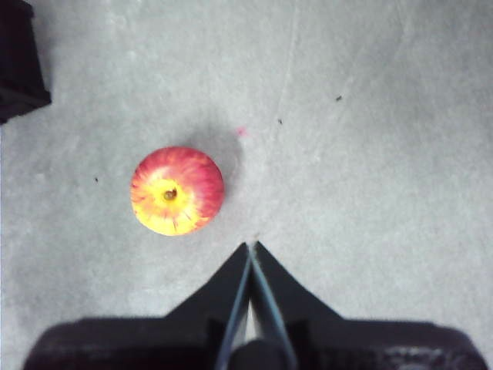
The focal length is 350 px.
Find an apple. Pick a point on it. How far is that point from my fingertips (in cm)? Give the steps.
Where the fingertips would meet: pixel (252, 250), depth ≈ 13.4 cm
Apple: pixel (177, 188), depth ≈ 27.1 cm
Forward = object depth - fingertip depth = 27.1 - 13.4 = 13.7 cm
Right of the fingertips ≈ -5.8 cm
Down from the fingertips ≈ -2.2 cm
Distance = √(forward² + right² + down²) = √(13.7² + (-5.8)² + (-2.2)²) = 15.0 cm
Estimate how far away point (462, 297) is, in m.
0.266
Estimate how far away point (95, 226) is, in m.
0.361
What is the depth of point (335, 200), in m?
0.296
